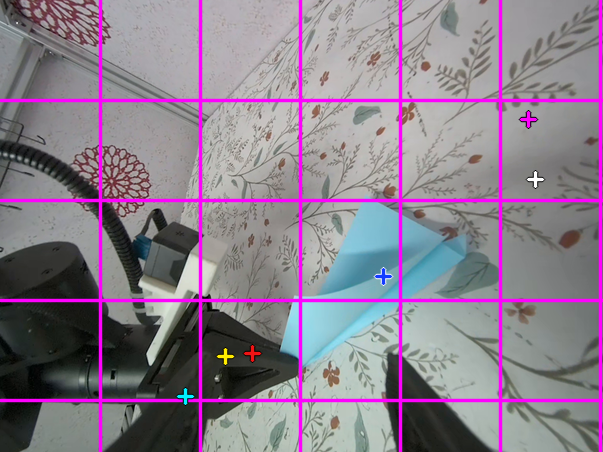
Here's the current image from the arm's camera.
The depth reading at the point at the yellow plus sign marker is 194 mm.
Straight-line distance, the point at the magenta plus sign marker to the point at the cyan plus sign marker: 200 mm.
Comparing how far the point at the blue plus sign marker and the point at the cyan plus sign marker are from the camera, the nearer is the point at the cyan plus sign marker.
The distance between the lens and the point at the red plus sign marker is 204 mm.
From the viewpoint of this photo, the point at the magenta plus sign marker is 144 mm away.
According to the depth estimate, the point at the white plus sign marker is 135 mm from the camera.
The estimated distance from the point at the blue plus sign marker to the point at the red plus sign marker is 114 mm.
